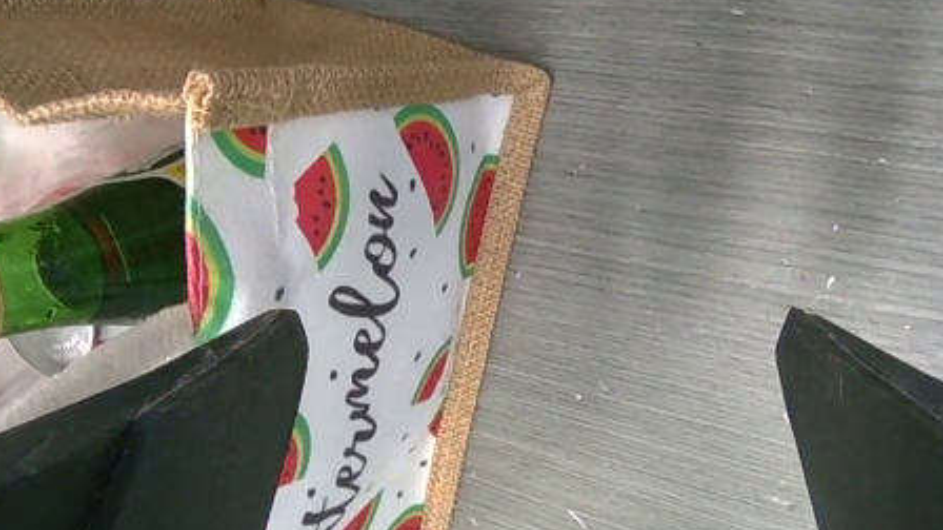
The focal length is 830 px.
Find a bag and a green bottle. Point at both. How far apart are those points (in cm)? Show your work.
Bag: pixel (358, 148), depth ≈ 22.1 cm
Green bottle: pixel (95, 257), depth ≈ 19.9 cm
Offset in the image plane ≈ 6.6 cm
Depth offset = 22.1 - 19.9 = 2.2 cm
Distance = √(offset in the image plane² + depth offset²) = √(6.6² + 2.2²) = 7.0 cm
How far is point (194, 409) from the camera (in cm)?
10.5
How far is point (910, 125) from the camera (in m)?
0.247
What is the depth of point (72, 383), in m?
0.158
